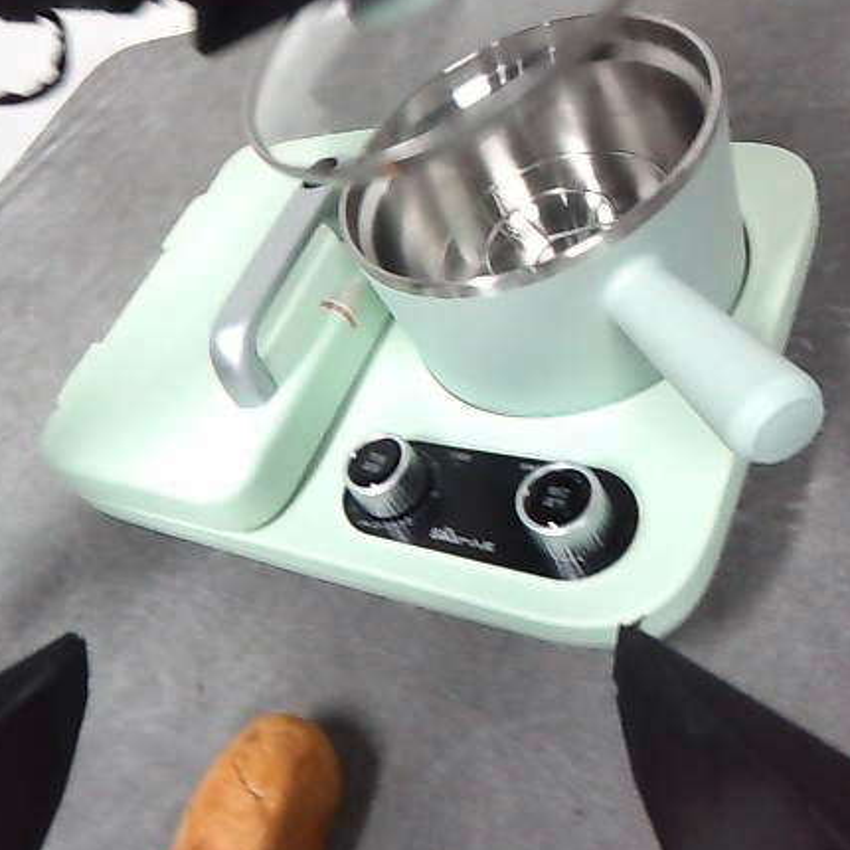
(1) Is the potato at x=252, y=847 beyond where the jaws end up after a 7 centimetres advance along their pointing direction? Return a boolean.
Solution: True
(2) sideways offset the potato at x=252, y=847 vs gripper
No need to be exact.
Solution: Best guess: 4 centimetres to the left.
